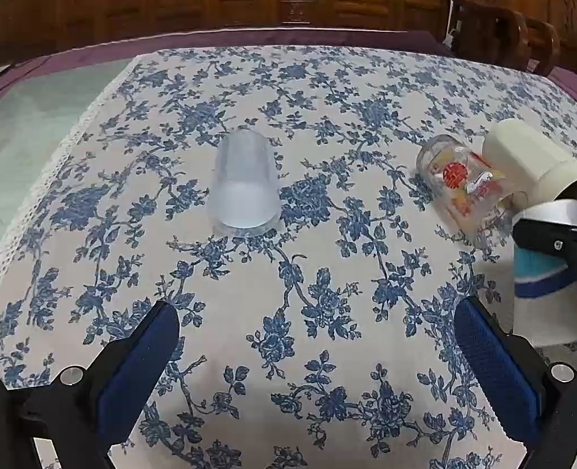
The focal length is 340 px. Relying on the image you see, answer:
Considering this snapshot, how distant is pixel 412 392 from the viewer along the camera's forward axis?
195mm

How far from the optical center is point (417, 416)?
184mm

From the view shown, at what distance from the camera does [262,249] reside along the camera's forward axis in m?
0.278

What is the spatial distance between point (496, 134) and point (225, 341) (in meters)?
0.329

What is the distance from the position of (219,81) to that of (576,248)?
0.512m

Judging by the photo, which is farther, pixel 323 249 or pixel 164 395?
pixel 323 249

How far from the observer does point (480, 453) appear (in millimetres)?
161

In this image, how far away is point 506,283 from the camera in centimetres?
24.8

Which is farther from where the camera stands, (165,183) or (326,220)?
(165,183)

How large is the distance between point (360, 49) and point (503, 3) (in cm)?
103.6

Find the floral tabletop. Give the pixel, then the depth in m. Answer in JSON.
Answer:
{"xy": [319, 272], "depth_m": 0.262}

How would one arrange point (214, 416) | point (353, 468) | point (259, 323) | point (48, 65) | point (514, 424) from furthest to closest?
point (48, 65) → point (259, 323) → point (214, 416) → point (353, 468) → point (514, 424)

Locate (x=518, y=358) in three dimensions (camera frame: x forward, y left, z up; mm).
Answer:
(72, -60, -35)

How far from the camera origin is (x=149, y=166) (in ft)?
1.144

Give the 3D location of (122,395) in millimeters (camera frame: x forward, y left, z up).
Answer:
(75, 44, -43)

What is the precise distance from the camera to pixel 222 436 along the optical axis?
0.179 m

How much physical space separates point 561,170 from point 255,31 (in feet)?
3.605

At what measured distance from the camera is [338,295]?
0.248m
